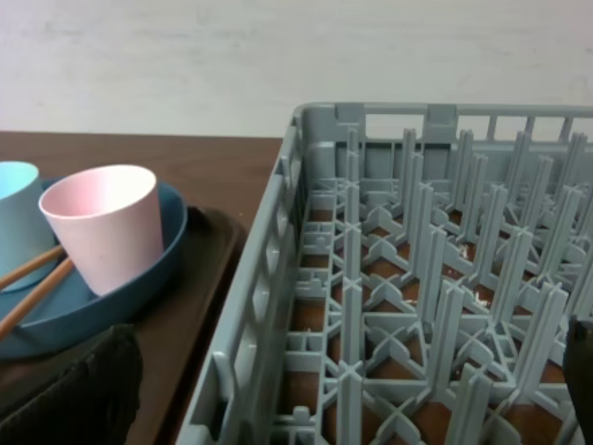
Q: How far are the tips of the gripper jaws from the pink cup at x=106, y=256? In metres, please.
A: 0.262
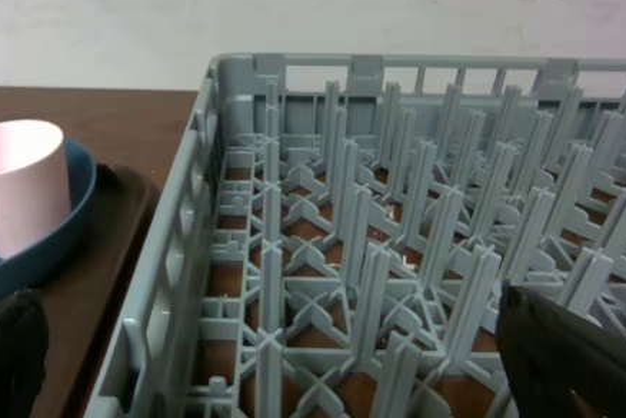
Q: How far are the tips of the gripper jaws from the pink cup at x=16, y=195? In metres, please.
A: 0.251
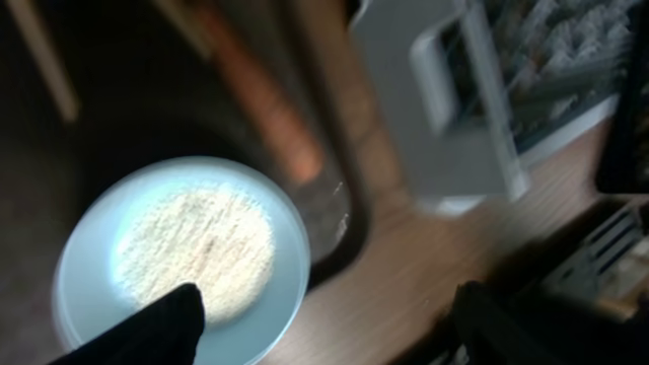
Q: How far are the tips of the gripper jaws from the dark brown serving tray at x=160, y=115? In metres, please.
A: 0.163
